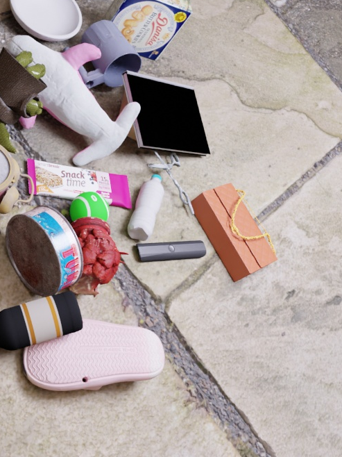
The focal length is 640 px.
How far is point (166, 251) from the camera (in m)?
1.123
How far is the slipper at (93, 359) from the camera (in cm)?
94.8
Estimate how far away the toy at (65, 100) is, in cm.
114.0
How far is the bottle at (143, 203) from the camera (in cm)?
113.5
